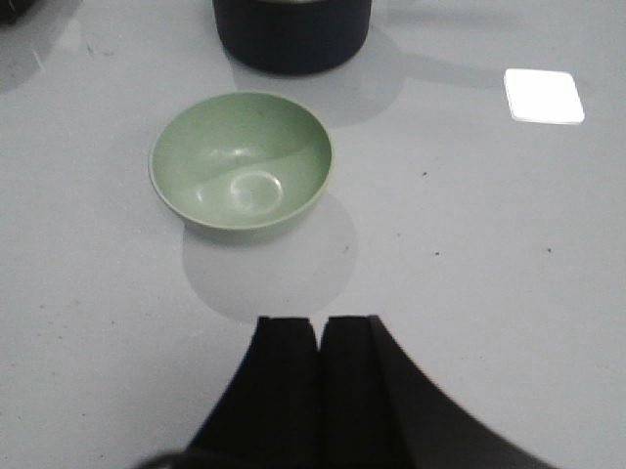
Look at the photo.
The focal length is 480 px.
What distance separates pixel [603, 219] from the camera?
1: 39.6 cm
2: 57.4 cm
1: 39.6 cm
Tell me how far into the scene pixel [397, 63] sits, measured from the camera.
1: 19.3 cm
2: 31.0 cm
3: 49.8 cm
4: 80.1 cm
3: 49.8 cm
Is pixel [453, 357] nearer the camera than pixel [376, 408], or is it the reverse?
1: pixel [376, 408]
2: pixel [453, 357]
1: pixel [376, 408]
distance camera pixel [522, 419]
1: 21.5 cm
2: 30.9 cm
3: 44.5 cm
2: 30.9 cm
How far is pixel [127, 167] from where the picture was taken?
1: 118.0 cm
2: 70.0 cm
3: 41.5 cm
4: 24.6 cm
3: 41.5 cm
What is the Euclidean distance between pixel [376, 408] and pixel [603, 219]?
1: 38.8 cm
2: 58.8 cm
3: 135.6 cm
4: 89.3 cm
1: 38.8 cm
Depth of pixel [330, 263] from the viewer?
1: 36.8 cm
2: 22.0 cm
1: 36.8 cm
